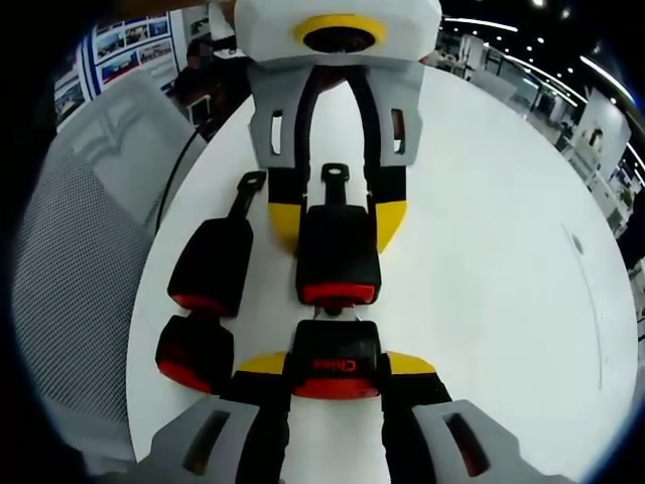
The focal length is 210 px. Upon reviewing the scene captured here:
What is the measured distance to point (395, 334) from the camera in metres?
0.144

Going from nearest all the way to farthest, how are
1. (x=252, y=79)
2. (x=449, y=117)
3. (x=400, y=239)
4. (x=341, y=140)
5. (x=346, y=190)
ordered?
(x=252, y=79) < (x=400, y=239) < (x=346, y=190) < (x=341, y=140) < (x=449, y=117)

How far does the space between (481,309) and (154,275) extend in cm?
31.0

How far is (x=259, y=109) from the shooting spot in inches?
3.93

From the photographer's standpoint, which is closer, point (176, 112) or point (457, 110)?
point (176, 112)

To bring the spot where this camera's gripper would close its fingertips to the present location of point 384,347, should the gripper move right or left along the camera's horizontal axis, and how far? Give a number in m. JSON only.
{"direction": "right", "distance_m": 0.036}

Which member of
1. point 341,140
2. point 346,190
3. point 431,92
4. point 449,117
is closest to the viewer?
point 346,190

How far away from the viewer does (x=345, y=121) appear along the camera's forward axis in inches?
12.24

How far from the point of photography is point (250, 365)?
0.085m

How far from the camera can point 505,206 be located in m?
0.221

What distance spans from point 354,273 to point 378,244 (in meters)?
0.036

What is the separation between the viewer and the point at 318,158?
248 mm

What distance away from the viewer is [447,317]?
14.9 cm

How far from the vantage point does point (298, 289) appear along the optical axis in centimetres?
13.7

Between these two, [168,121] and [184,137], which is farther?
[184,137]

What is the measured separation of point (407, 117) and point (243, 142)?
0.259 meters

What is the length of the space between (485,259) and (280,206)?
199mm

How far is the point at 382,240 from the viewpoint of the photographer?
0.153 metres

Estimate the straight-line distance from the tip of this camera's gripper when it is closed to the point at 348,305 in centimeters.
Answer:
3.1

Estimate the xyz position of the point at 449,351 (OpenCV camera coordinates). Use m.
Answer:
(0.094, 0.078, 0.134)

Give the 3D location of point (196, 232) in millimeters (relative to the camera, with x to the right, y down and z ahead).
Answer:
(-109, -15, 152)

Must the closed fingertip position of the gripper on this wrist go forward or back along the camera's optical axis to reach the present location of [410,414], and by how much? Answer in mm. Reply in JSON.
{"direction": "back", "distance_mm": 73}

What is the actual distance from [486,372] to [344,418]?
122mm

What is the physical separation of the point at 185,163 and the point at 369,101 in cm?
28.4

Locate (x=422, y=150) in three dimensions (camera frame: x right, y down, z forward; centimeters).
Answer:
(13.9, -14.8, 27.0)

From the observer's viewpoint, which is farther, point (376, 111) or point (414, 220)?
point (414, 220)

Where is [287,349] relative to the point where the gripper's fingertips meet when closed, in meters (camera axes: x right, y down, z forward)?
(-0.032, 0.007, 0.011)
